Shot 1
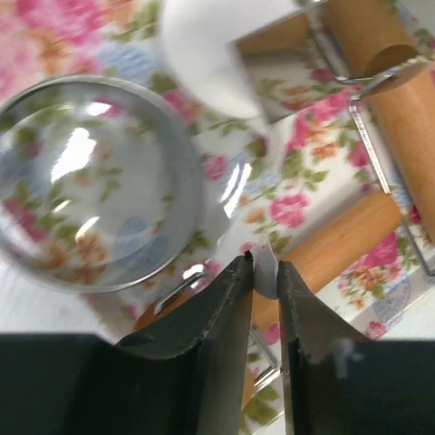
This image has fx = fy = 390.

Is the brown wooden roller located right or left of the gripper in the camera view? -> right
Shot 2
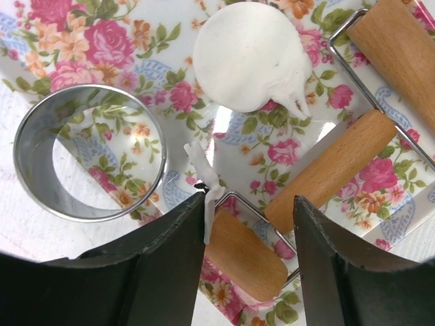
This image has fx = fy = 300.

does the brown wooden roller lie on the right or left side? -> right
